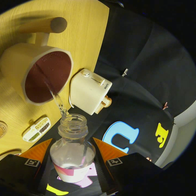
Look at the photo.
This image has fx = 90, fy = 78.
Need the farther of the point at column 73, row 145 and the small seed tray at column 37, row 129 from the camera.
That would be the small seed tray at column 37, row 129.
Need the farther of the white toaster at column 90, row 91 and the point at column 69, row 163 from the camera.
That would be the white toaster at column 90, row 91.
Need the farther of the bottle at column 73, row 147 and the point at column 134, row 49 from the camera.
That would be the point at column 134, row 49.
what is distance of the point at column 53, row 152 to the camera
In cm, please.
The point at column 53, row 152 sits about 7.9 cm away.
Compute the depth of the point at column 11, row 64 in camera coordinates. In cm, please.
Approximately 5.1 cm.
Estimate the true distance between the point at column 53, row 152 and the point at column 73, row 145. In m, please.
Just about 0.028 m.
